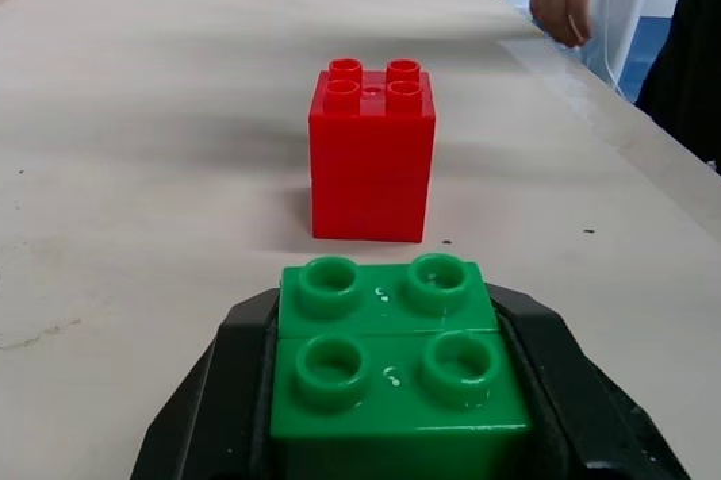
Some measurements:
The real-world width of the small red bumpy plastic block at x=371, y=118 is close to 3.2 centimeters.
The true length of the small red bumpy plastic block at x=371, y=118, not its pixel size, is 4.9 centimeters.
The camera sees the small red bumpy plastic block at x=371, y=118 at a depth of 13.6 centimeters.
